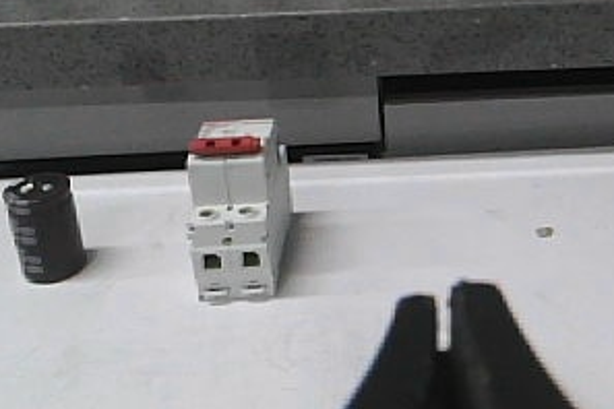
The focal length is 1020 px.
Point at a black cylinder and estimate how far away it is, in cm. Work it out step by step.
Position in the image: (44, 230)
Edges: (31, 171), (60, 281)
Apparent size = √((60 − 31)² + (281 − 171)²) = 114 px
True size ≈ 5.4 cm
Distance from the camera = focal length × true size ÷ apparent size = 1020 × 5.4 ÷ 114 = 48.3 cm
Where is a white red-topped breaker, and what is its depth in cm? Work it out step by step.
Position in the image: (236, 213)
Edges: (239, 120), (239, 298)
Apparent size = 298 − 120 = 178 px
True size ≈ 8.2 cm
Distance from the camera = focal length × true size ÷ apparent size = 1020 × 8.2 ÷ 178 = 47.0 cm
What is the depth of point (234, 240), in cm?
45.4
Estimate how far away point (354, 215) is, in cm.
54.0
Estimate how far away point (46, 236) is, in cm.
48.0
